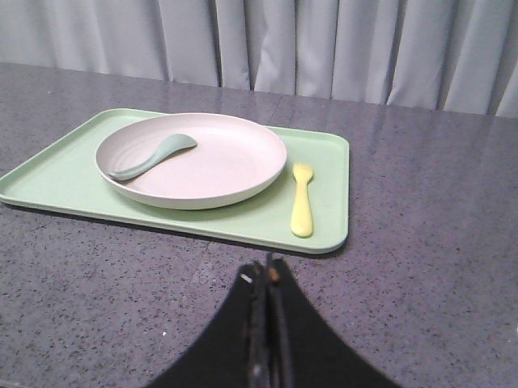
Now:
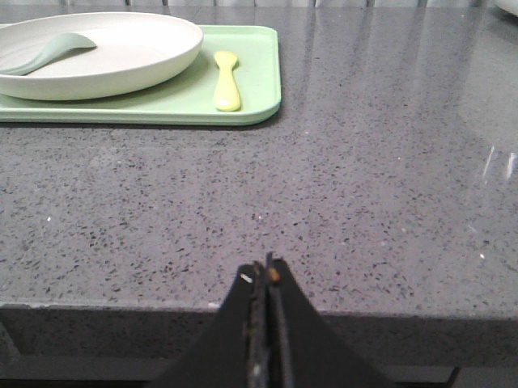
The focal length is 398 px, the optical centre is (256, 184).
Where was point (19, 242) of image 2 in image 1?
[144, 354]
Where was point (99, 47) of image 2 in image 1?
[199, 145]
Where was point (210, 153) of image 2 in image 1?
hidden
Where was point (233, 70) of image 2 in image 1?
[308, 185]
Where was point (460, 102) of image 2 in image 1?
[510, 252]
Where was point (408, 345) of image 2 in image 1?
out of view
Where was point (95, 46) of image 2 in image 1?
[197, 144]
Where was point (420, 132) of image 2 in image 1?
[467, 286]
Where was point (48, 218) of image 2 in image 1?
[164, 333]
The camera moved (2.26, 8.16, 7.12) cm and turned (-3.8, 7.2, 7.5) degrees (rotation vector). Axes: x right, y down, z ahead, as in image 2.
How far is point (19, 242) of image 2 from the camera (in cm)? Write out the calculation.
Match in image 1: (144, 354)
Lens distortion: small
With the camera's turn undone = (144, 354) rotated by (3.8, -7.2, -7.5) degrees = (114, 346)
Parallax in y = 346 - 242 = 104 px
Pixels from centre = 346 - 184 = 162 px
Depth = (focal length × move down - pixels from centre × move ahead) / parallax = (398 × 8.16 - 162 × 7.12) / 104 = (3247.68 - 1153.44) / 104 = 2094.24 / 104 = 20.1 cm
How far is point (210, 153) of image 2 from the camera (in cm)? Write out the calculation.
Match in image 1: hidden, so can't triangulate
Depth by eye ≈ 27.7 cm
